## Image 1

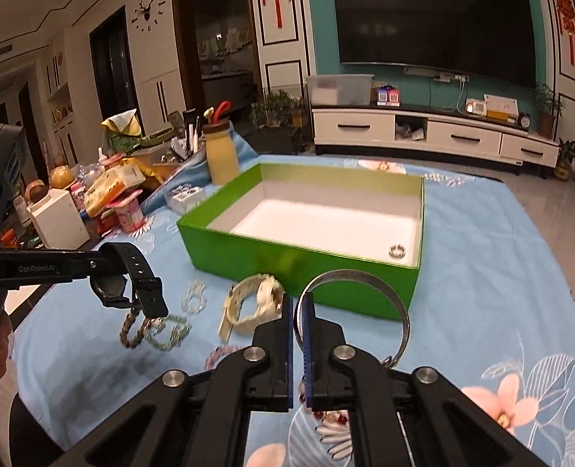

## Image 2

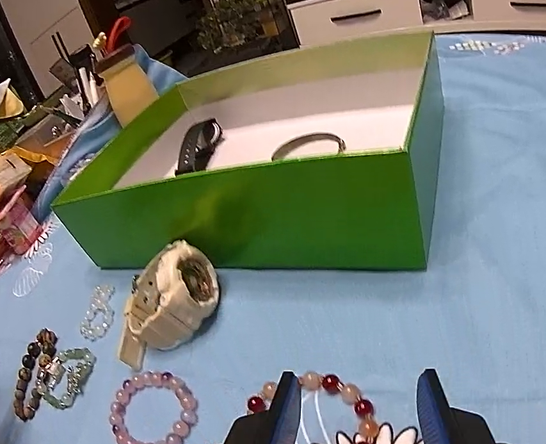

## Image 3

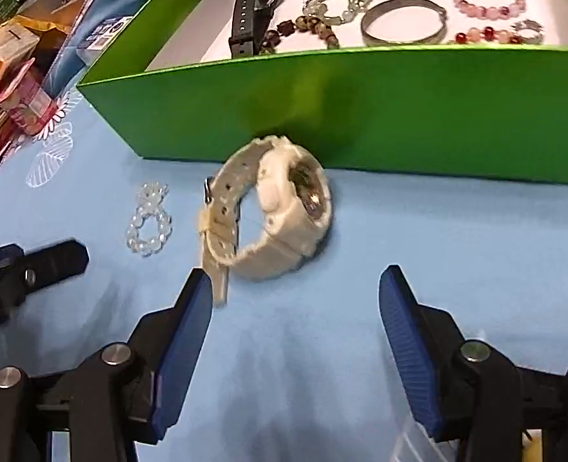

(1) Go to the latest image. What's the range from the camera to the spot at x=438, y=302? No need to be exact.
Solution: 15 centimeters
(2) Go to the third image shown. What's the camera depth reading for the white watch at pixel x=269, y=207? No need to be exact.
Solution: 16 centimeters
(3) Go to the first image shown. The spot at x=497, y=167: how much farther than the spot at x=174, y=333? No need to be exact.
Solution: 127 centimeters
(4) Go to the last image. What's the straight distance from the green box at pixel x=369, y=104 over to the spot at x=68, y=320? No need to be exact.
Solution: 21 centimeters
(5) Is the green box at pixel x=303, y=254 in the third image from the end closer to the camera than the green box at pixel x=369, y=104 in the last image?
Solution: No
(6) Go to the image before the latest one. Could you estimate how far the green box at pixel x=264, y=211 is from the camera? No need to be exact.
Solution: 20 centimeters
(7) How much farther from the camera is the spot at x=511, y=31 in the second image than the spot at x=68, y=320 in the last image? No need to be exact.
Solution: 126 centimeters
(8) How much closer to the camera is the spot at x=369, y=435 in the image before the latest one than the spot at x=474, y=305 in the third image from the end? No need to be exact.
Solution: 9 centimeters
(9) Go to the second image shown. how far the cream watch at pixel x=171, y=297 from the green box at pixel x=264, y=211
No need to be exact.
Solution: 7 centimeters
